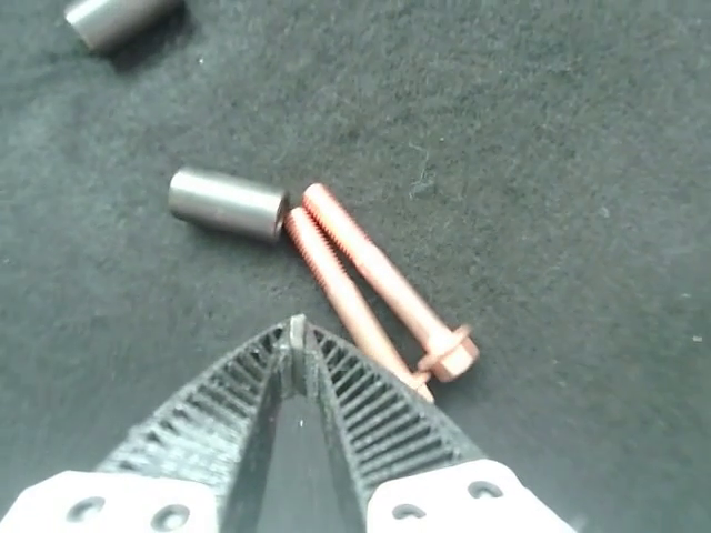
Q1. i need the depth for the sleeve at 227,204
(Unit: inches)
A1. 6.2in.

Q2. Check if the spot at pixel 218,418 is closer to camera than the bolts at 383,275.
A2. Yes.

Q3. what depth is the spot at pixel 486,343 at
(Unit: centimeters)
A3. 17.0cm.

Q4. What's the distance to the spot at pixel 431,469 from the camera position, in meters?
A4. 0.082m.

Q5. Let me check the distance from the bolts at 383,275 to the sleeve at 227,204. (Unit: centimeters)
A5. 5.3cm.

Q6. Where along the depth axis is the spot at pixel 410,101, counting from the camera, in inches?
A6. 6.7in.

